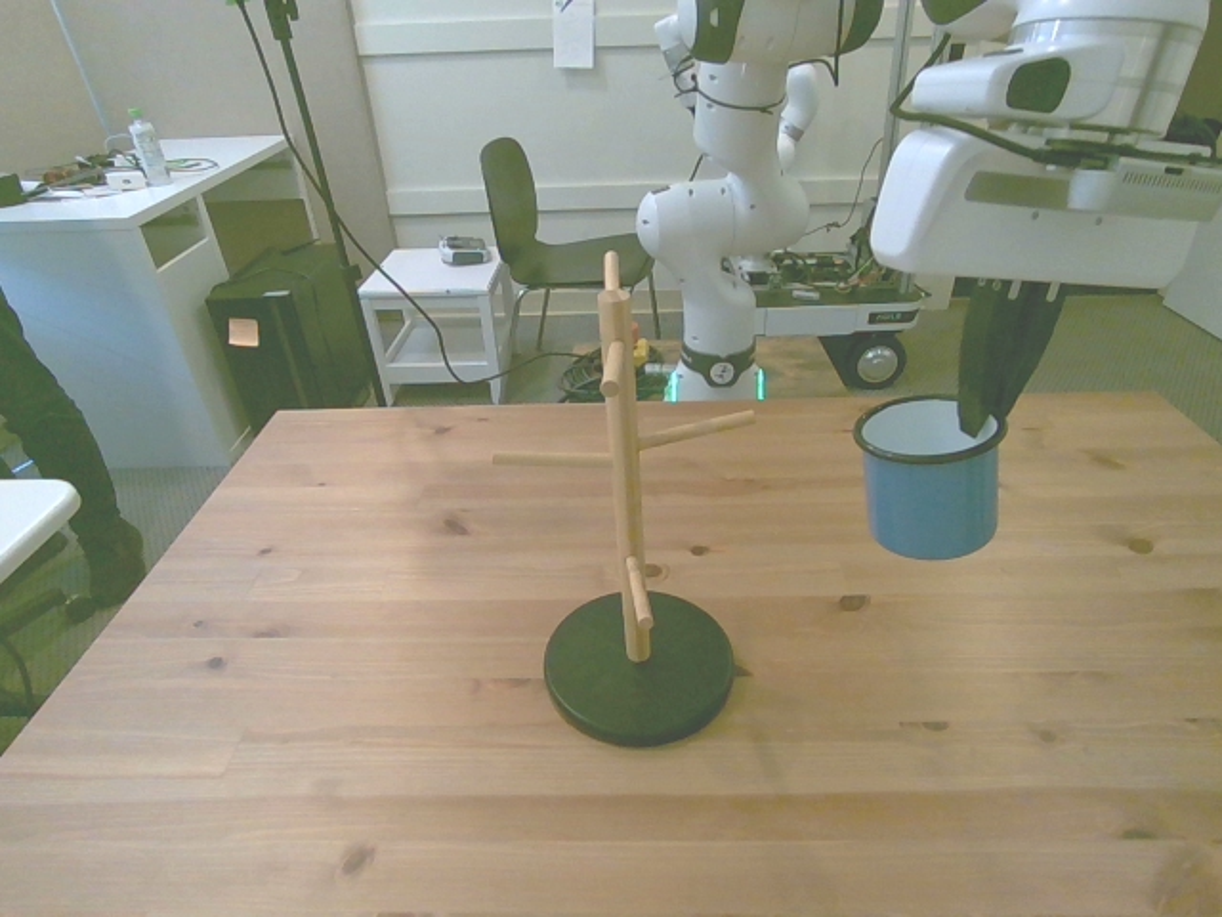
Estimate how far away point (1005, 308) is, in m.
0.434
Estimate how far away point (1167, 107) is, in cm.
37.0
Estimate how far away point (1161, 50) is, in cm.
35.4
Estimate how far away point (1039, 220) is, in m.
0.407
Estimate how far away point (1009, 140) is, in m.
0.372
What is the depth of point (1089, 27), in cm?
35.8
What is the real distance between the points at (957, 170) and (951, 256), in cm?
4.6
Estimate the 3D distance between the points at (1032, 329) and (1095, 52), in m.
0.149
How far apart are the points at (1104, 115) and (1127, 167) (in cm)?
4.7
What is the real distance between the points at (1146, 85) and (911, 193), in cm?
11.4
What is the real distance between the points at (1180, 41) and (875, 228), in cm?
15.5
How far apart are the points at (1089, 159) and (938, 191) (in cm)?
8.3
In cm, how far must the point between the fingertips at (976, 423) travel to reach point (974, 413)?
1.8
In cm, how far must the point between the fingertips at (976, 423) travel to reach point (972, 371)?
3.9
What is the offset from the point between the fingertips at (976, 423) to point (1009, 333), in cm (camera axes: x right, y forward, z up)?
0.1, -3.8, 5.2
